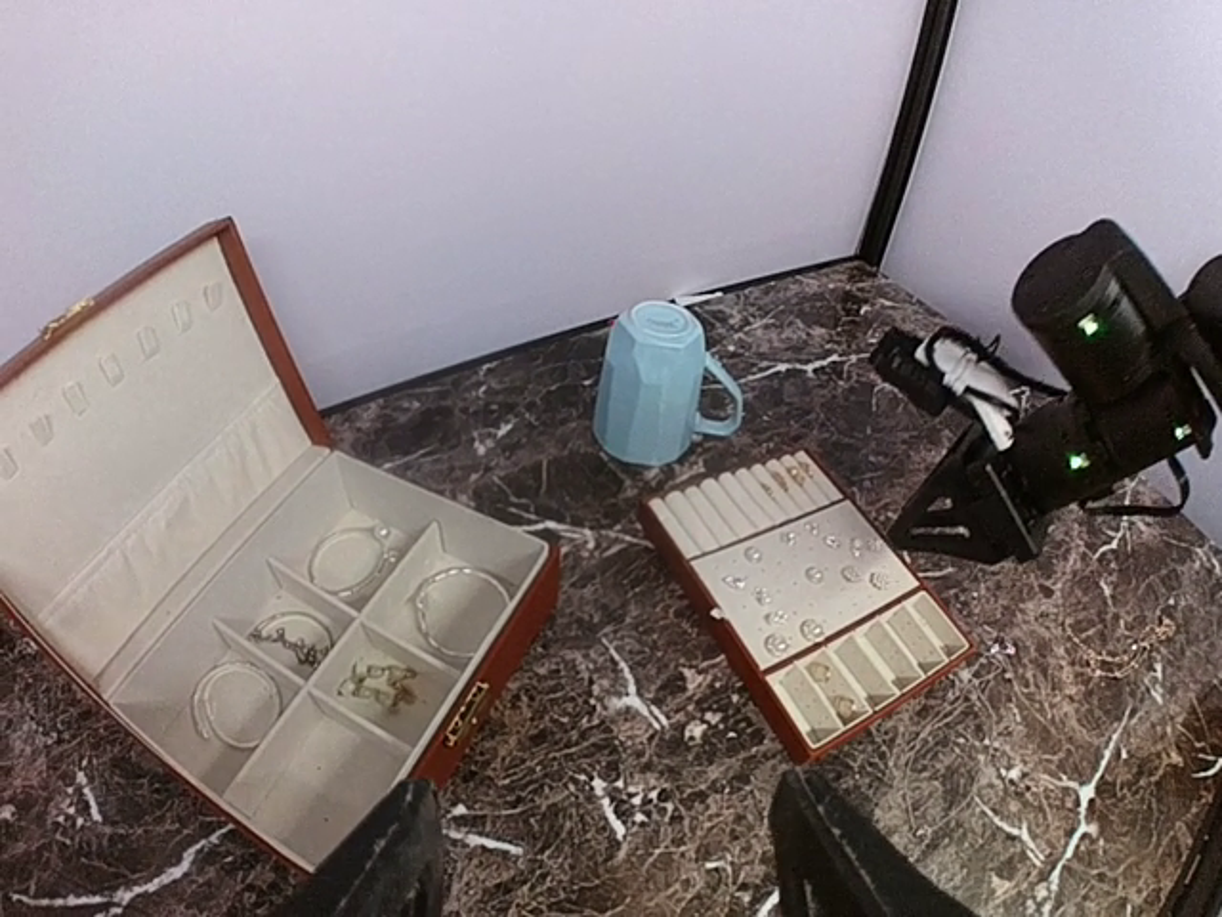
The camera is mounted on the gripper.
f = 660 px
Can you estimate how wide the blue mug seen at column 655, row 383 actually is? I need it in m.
0.102 metres
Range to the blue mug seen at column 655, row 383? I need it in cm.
46.2 centimetres
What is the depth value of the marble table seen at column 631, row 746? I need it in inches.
14.0 inches
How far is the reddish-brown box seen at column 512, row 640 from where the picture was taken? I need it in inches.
13.9 inches
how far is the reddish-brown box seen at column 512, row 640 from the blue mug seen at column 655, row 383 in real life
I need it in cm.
20.9 centimetres
